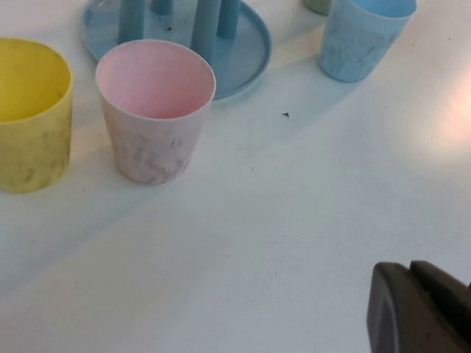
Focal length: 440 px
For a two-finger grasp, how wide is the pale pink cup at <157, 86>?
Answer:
The pale pink cup at <157, 86>: about 73 mm.
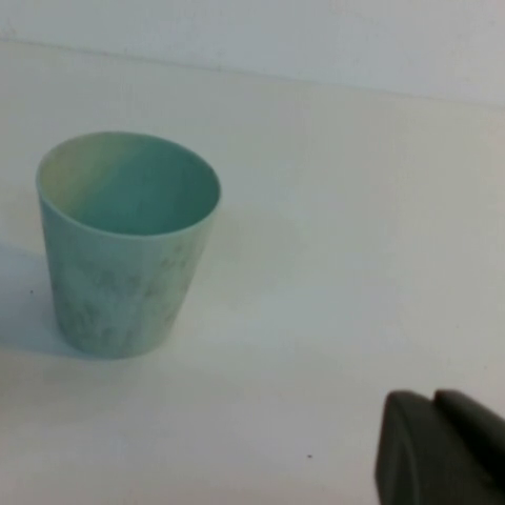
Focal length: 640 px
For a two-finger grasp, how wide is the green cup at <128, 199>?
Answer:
The green cup at <128, 199>: about 71 mm.
